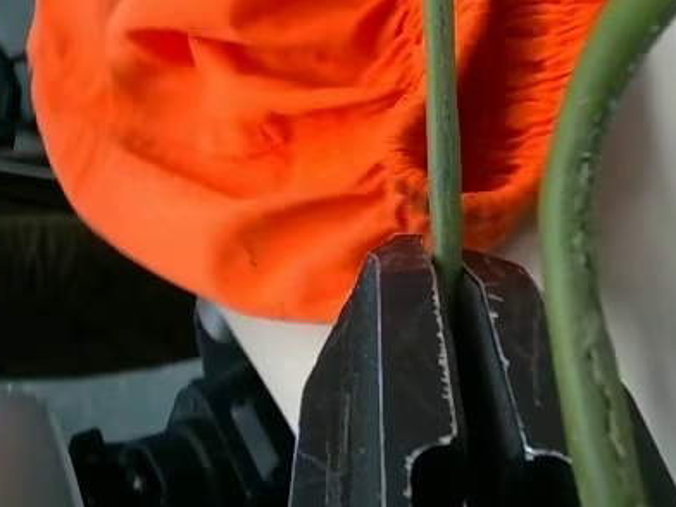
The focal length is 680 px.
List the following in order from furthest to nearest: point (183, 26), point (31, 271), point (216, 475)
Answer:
point (31, 271)
point (216, 475)
point (183, 26)

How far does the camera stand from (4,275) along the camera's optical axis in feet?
2.855

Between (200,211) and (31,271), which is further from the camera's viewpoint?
(31,271)

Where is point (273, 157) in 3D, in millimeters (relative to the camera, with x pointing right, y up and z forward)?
(-16, 25, 179)

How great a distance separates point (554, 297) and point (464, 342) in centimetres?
1.8

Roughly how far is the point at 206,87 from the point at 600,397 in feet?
0.534

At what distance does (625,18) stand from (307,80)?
0.386 ft

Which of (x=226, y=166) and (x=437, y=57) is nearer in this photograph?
(x=437, y=57)

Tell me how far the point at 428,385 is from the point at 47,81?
0.970 feet

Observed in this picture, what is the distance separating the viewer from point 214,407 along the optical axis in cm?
36.9

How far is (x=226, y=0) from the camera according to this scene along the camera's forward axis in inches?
6.63

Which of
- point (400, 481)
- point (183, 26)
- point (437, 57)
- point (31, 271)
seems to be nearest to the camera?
point (400, 481)

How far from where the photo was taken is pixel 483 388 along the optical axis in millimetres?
65

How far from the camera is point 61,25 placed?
308 millimetres

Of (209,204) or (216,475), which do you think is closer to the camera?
(209,204)

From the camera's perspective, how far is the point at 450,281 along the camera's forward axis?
0.080 m

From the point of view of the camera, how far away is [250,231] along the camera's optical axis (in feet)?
0.594

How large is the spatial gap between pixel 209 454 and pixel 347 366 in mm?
299

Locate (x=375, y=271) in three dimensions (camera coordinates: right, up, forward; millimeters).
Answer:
(4, -2, 76)

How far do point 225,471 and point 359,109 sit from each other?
0.242m

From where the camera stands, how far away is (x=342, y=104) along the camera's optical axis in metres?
0.156

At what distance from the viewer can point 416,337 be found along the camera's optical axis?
6.6 cm

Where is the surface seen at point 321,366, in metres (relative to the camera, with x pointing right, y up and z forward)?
(-0.002, -0.012, 0.073)
